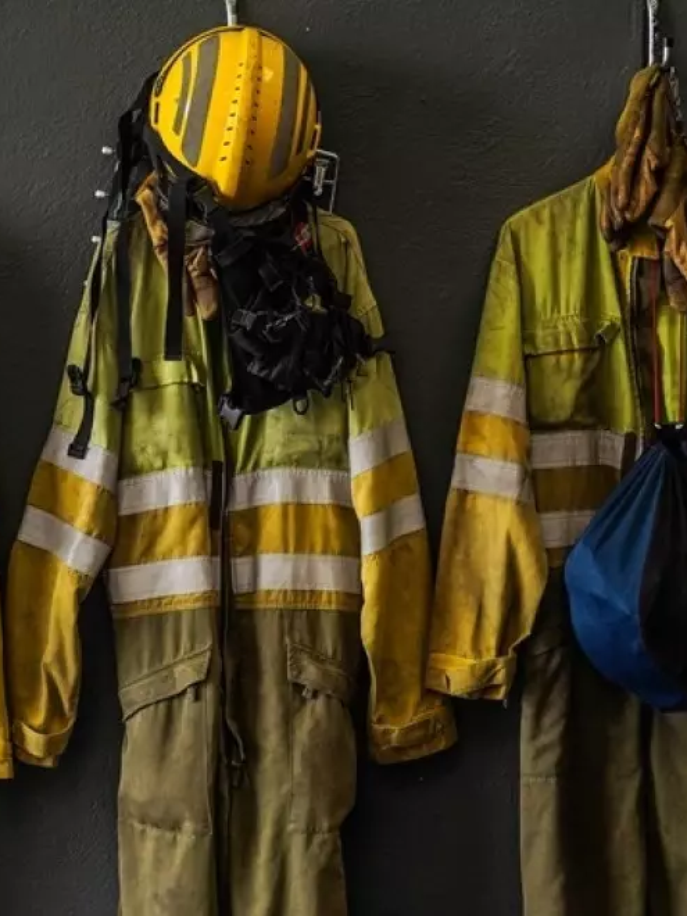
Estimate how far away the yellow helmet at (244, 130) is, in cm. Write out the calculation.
Edge pixels: (176, 50), (302, 176)
True size ≈ 30.4 cm
Apparent size = √((302 − 176)² + (176 − 50)²) = 178 px
Focal length ≈ 1270 px
Depth = focal length × true size ÷ apparent size = 1270 × 30.4 ÷ 178 = 216.9 cm
